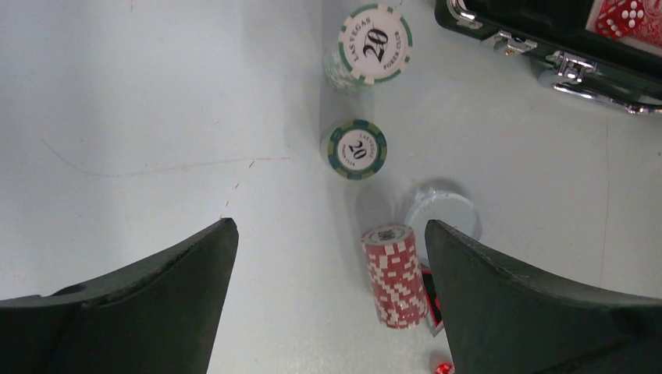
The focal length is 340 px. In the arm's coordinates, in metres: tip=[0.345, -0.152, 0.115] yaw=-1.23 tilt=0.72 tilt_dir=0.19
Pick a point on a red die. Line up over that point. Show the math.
Red die: pixel (619, 19)
Where the gripper would land: (311, 187)
Gap right in the picture ≈ 0.203 m
Gap up in the picture ≈ 0.115 m
Picture right, in the arm's axes = (cos(yaw), sin(yaw)) = (cos(-1.23), sin(-1.23)) = (0.334, -0.942)
Picture up, in the arm's axes = (-sin(yaw), cos(yaw)) = (0.942, 0.334)
Move = gap right × picture right + gap up × picture up = 0.203 × (0.334, -0.942) + 0.115 × (0.942, 0.334) = (0.176, -0.153) m
Goal = tip + move = (0.345, -0.152) + (0.176, -0.153) = (0.521, -0.305) m
Distance to move = √(0.176² + (-0.153)²) = 0.233 m
Lined up before the move (within 0.02 m)? 0.233 ≥ 0.02, so no
